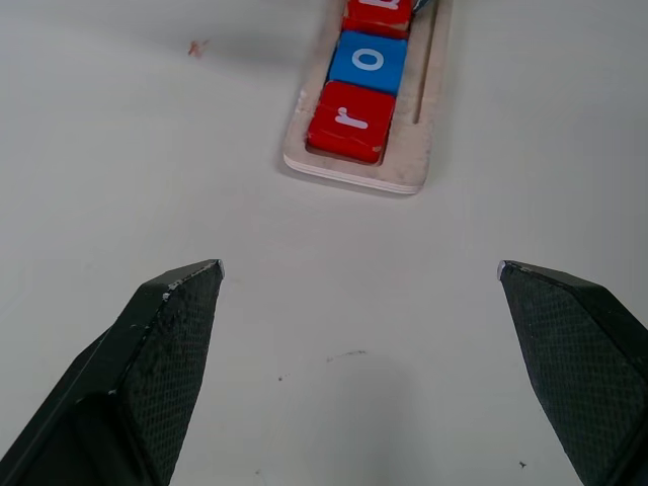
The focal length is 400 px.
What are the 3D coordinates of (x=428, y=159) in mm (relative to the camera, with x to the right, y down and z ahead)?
(43, -34, 163)

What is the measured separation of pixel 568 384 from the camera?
74mm

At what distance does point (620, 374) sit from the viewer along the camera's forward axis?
6.1 cm

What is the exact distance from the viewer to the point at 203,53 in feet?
0.593

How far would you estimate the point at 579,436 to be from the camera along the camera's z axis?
0.071 m

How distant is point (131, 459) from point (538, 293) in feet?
0.269

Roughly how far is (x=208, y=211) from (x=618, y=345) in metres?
0.129

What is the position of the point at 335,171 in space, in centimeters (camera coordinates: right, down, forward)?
(0.5, -2.9, 15.9)

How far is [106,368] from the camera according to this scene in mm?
59

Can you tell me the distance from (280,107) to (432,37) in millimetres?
82

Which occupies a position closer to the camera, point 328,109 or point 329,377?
point 329,377

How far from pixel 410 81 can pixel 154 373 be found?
160 mm

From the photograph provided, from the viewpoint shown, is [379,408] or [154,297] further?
[379,408]

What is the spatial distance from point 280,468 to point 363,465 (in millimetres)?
25

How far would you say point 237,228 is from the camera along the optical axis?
148mm

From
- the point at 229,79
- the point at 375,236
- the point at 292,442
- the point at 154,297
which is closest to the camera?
the point at 154,297

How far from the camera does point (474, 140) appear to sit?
0.557 ft

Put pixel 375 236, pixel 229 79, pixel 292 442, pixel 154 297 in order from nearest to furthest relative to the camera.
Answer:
pixel 154 297 < pixel 292 442 < pixel 375 236 < pixel 229 79

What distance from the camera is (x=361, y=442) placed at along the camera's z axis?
0.400 feet

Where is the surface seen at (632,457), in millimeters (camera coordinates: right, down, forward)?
(47, 33, 61)

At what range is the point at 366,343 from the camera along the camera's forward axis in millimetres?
135

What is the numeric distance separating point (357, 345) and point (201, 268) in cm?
6.6

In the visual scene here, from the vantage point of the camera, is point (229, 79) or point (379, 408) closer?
point (379, 408)
